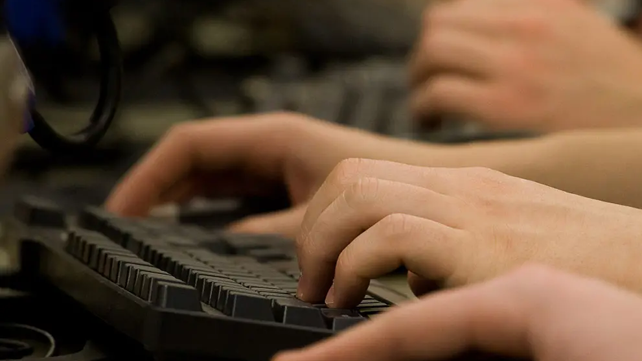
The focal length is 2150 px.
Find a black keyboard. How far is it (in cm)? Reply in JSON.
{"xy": [179, 283], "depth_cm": 95.4}
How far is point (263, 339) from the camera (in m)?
0.93
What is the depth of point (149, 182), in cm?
124.2
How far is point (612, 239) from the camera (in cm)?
99.0
